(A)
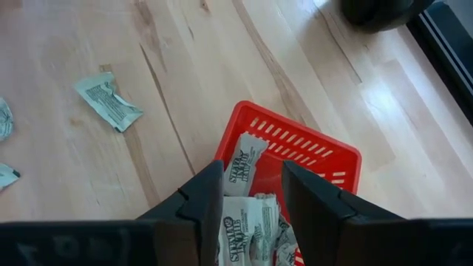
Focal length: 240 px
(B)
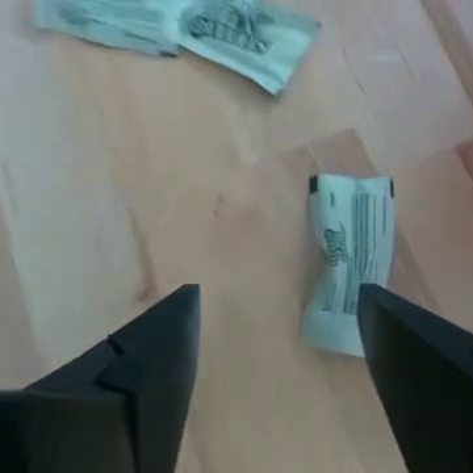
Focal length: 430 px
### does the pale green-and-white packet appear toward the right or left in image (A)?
Left

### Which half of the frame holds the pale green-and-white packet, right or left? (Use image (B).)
Right

